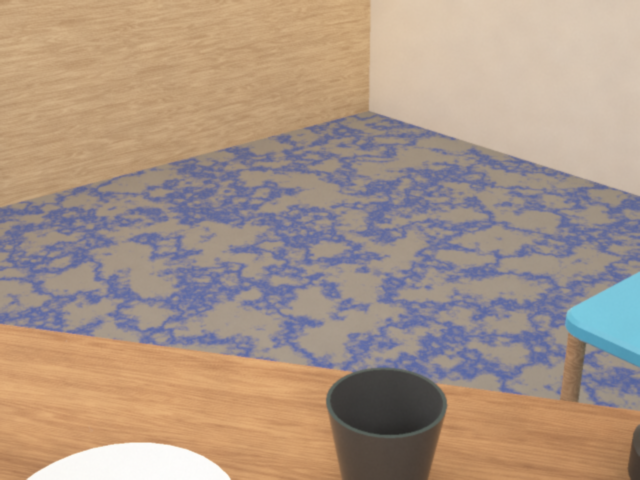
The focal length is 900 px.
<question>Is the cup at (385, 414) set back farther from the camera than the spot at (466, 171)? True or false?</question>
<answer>False.</answer>
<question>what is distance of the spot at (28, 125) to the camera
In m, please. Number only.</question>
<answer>2.94</answer>
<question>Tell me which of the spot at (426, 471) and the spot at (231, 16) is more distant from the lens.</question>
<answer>spot at (231, 16)</answer>
